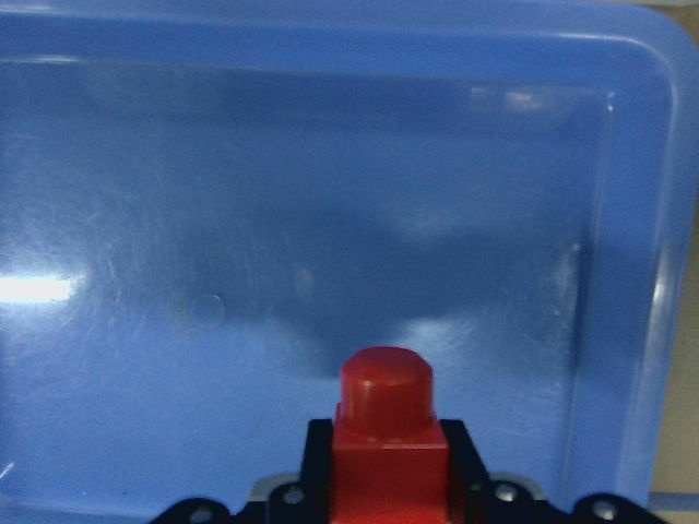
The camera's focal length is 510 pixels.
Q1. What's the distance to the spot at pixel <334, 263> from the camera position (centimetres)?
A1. 22.7cm

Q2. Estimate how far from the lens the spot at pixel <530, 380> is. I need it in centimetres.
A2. 23.5cm

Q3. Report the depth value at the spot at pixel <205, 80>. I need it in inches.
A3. 8.5in

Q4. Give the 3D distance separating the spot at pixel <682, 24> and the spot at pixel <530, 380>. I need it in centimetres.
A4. 16.5cm

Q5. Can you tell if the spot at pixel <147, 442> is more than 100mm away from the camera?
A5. yes

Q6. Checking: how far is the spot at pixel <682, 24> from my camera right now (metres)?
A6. 0.207m

